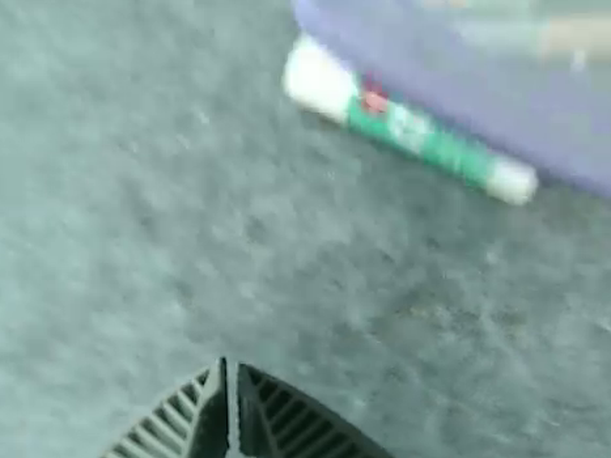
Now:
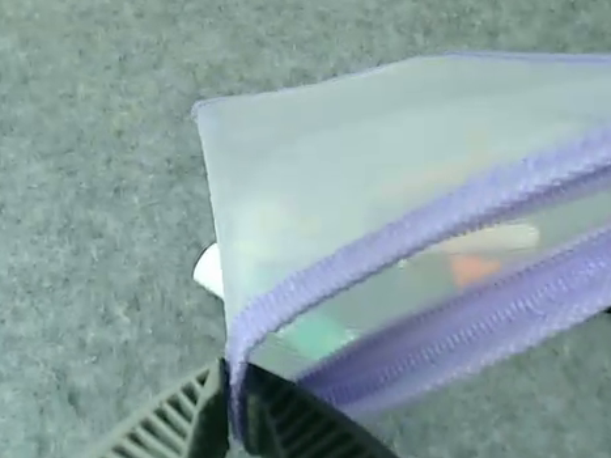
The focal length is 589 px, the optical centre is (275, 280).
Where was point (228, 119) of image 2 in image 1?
out of view
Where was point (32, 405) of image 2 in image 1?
[98, 225]
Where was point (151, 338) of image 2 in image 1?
[243, 153]
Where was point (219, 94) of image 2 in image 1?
out of view
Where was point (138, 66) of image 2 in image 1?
out of view
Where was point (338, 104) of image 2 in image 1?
out of view
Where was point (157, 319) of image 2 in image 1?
[252, 132]
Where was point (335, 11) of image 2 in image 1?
out of view
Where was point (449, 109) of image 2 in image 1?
out of view
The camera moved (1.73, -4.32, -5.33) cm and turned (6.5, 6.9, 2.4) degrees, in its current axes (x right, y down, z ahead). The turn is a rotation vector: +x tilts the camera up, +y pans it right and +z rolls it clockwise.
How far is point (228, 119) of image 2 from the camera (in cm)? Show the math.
In image 1: out of view, so can't triangulate
Depth ≈ 29.5 cm
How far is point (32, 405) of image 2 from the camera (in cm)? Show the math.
In image 1: (98, 225)
Lens distortion: small
With the camera's turn undone = (98, 225) rotated by (-6.5, -6.9, -2.4) degrees = (17, 300)
Shift in y = 300 - 405 = -105 px
Pixels from centre = 300 - 280 = 20 px
Depth = (focal length × move down - pixels from centre × move ahead) / shift = (589 × (-4.32) - 20 × (-5.33)) / (-105) = (-2544.48 - (-106.6)) / (-105) = -2437.88 / (-105) = 23.2 cm
